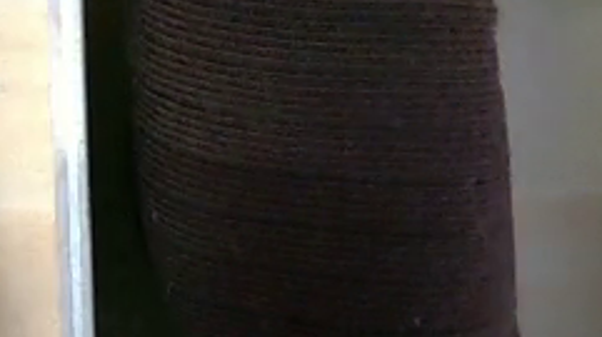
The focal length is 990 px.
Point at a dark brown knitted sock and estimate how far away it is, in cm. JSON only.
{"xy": [320, 106], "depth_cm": 10.2}
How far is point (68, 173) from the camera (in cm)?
10.6
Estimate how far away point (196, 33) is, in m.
0.103
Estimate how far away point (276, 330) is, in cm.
11.1
